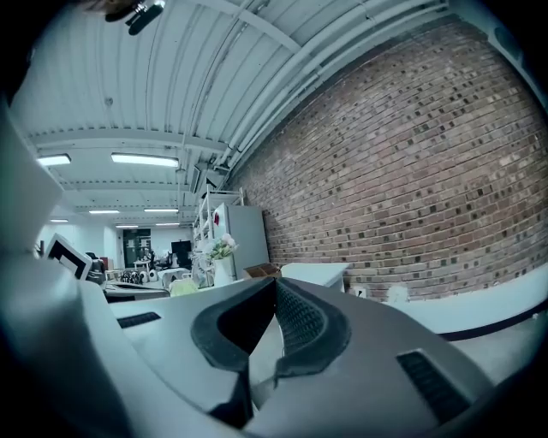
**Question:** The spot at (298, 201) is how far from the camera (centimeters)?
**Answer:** About 139.0 centimeters.

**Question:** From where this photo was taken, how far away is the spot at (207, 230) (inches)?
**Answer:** Close to 94.0 inches.

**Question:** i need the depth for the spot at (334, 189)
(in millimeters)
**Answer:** Roughly 1071 millimeters.

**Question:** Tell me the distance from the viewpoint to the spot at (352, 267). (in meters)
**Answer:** It's 0.940 meters away.

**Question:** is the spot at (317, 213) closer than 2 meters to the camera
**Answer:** Yes.

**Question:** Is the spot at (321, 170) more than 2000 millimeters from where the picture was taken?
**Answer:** No.

